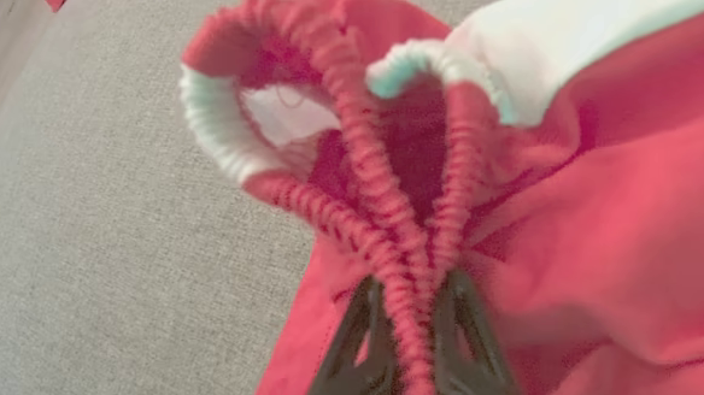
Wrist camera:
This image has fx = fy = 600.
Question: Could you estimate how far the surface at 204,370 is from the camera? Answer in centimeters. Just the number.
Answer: 20.6

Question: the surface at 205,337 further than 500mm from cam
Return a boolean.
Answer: false

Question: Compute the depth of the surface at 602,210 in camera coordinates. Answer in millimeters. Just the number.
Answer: 101

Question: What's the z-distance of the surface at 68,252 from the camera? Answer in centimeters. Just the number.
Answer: 29.4

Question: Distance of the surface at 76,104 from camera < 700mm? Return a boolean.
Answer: true

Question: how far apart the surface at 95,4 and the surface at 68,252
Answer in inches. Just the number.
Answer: 7.6

